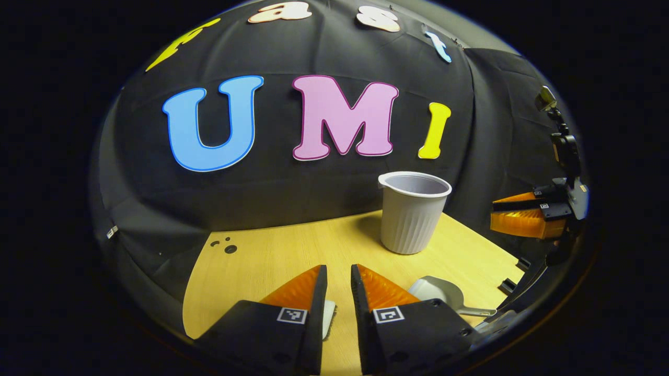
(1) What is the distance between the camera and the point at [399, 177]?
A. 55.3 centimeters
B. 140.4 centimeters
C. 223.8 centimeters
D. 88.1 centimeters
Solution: A
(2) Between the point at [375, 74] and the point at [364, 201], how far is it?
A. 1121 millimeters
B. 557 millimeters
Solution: B
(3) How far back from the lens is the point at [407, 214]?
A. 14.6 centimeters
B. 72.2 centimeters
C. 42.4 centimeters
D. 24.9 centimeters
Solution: C
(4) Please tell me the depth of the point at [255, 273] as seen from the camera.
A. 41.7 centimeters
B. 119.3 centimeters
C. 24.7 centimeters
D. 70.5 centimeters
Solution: A
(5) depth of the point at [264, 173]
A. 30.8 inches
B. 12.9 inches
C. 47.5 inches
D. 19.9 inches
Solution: D
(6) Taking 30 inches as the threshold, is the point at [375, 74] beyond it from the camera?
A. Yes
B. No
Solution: B
